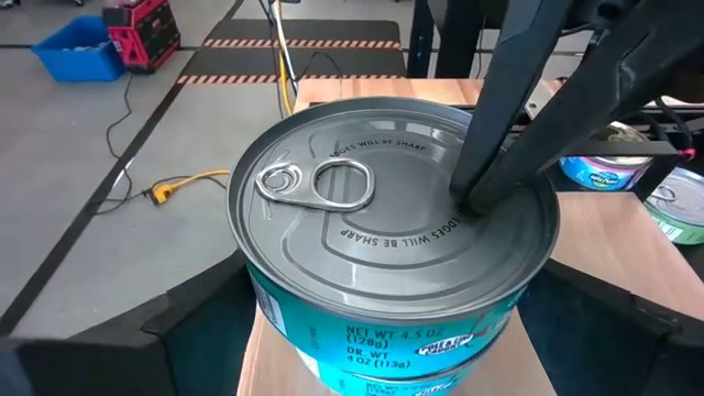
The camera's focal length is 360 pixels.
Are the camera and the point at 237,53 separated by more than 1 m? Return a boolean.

True

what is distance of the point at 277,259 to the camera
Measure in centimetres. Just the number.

7.5

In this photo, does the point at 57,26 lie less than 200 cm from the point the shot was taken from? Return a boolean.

False

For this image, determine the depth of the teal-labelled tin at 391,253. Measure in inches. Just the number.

2.9

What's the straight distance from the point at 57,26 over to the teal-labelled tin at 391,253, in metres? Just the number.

3.864

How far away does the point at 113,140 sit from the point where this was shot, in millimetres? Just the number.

1850

